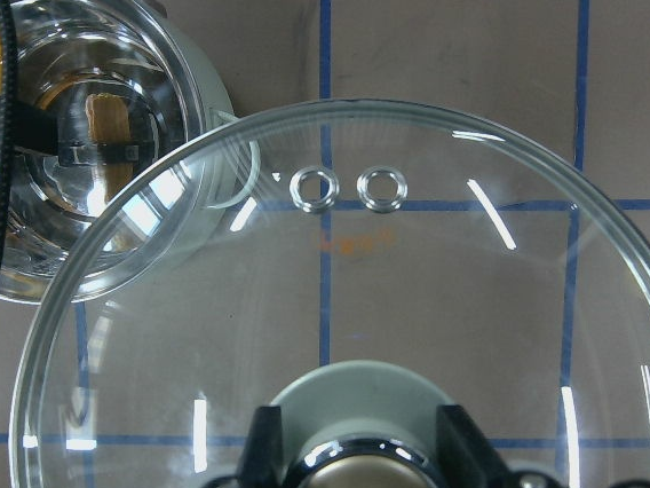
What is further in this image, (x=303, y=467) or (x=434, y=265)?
(x=434, y=265)

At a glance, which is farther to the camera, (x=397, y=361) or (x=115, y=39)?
(x=397, y=361)

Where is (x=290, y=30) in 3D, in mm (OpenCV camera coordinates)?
(-32, -197, 484)

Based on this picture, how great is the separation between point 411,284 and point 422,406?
364 mm

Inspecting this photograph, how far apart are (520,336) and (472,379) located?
6.3cm

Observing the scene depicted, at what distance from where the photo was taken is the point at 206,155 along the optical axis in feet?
0.63

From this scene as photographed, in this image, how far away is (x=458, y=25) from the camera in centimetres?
48.1

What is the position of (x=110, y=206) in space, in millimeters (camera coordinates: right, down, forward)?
(-77, -13, 191)

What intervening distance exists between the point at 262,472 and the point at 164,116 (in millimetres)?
376

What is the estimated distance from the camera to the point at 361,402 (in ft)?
0.48

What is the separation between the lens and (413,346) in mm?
518

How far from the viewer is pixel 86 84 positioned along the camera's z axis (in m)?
0.44

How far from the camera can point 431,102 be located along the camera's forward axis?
492mm

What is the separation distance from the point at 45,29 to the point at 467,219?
15.11 inches

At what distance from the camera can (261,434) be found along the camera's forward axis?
0.14 meters

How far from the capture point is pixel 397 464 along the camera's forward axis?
12.6 centimetres

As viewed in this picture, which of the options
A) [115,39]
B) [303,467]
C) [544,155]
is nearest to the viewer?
[303,467]

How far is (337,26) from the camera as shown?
48.3 centimetres

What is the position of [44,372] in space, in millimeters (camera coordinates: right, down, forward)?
(-99, 45, 186)

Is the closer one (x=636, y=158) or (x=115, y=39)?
(x=115, y=39)

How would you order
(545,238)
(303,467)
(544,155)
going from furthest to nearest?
(545,238) → (544,155) → (303,467)

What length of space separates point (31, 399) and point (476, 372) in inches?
16.77

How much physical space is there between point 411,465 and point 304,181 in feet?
0.45
